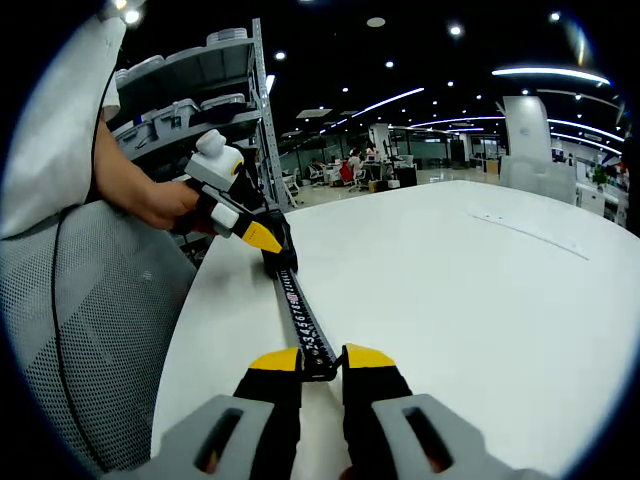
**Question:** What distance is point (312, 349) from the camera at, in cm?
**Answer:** The camera is separated from point (312, 349) by 12.5 centimetres.

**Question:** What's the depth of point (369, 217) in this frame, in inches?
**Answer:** The camera is separated from point (369, 217) by 18.9 inches.

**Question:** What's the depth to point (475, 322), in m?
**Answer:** The camera sees point (475, 322) at a depth of 0.143 metres.

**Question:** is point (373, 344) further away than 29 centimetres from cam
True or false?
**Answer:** False

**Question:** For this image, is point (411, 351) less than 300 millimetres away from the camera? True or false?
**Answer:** True

